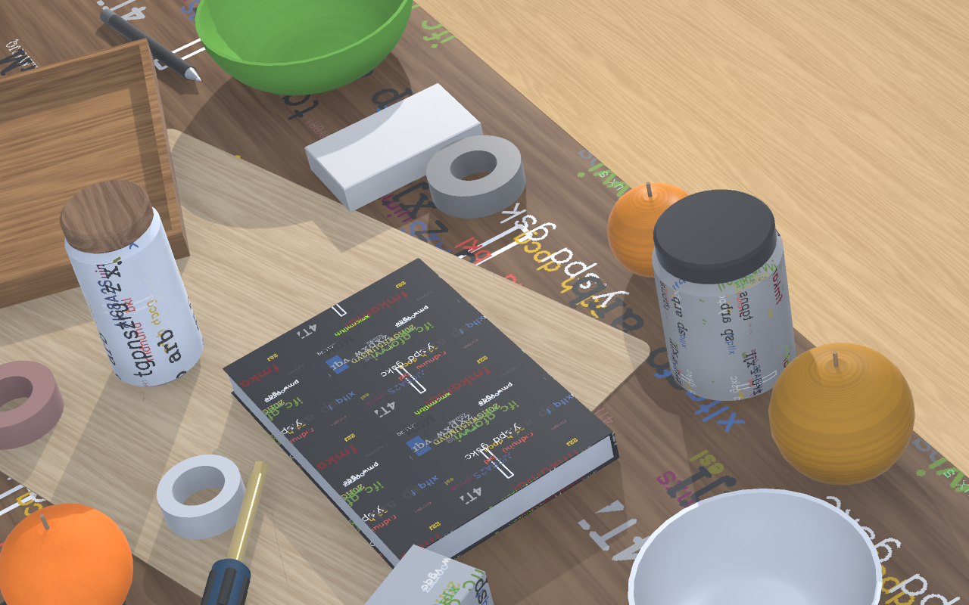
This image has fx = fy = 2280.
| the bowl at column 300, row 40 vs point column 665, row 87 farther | Point column 665, row 87. |
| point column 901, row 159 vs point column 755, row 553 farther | Point column 901, row 159. |
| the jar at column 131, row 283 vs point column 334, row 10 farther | Point column 334, row 10. |
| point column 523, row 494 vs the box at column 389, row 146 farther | The box at column 389, row 146. |
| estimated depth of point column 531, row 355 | 1.40 m. |
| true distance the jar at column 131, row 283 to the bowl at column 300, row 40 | 0.38 m. |
